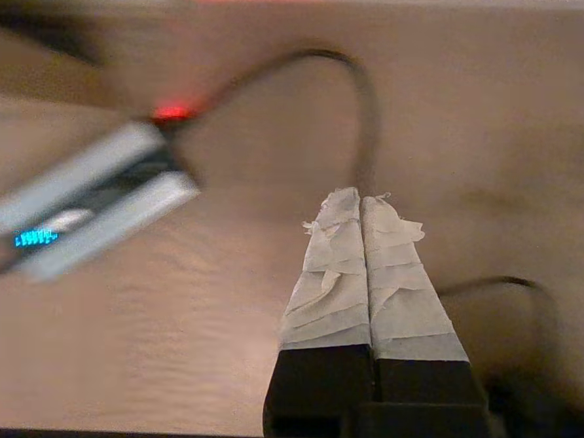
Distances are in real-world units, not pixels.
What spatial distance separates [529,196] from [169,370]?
0.594 m

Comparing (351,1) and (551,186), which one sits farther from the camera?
(551,186)

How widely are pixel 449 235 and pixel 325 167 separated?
0.214m

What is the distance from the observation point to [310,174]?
1.944 feet

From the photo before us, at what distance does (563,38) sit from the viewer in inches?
23.11

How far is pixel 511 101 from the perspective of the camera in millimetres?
597

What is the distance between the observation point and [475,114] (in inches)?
23.49

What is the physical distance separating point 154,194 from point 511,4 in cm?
51.0

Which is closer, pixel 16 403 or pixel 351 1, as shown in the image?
pixel 351 1

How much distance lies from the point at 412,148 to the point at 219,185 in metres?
0.276

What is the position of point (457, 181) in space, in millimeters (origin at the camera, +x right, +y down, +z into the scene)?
(242, -55, 611)

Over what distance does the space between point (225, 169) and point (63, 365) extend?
0.361m

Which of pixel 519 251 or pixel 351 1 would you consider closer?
pixel 351 1

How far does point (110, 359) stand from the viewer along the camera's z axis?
617 millimetres

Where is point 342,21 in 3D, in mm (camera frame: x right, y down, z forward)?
(67, -263, 562)

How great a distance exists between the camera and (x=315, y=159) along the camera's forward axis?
590 millimetres

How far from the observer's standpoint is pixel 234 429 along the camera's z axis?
640 mm

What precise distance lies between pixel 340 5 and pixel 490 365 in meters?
0.583

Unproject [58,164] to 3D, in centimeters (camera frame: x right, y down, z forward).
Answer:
(-30.2, -7.1, 56.6)

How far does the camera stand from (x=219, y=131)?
0.575 meters

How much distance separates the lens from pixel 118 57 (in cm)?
55.4
